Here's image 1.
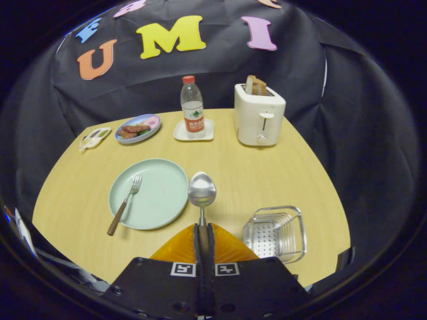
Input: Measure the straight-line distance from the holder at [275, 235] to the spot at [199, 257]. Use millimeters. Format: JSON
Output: {"estimate_mm": 224}
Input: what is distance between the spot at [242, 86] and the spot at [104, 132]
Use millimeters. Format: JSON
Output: {"estimate_mm": 660}
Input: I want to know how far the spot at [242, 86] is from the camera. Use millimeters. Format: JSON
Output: {"estimate_mm": 442}
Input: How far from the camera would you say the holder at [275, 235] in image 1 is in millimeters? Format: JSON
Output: {"estimate_mm": 225}
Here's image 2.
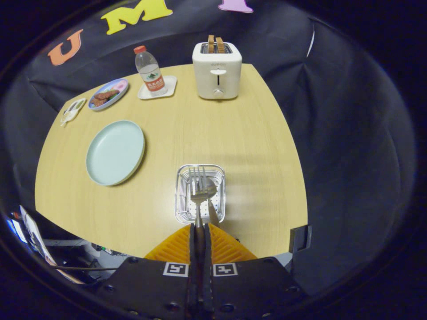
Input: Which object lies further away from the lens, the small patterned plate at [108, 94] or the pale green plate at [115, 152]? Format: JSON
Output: {"estimate": "small patterned plate"}
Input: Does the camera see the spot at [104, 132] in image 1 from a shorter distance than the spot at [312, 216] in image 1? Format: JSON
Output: {"estimate": false}
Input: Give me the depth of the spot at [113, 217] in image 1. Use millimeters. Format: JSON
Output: {"estimate_mm": 255}
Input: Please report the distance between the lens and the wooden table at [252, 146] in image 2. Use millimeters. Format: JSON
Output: {"estimate_mm": 360}
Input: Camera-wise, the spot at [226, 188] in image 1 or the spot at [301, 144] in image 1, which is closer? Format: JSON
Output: {"estimate": "spot at [226, 188] in image 1"}
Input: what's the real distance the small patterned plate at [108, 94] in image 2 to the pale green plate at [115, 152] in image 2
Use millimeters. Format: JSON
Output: {"estimate_mm": 335}
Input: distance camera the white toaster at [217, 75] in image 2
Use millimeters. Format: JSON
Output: {"estimate_mm": 305}
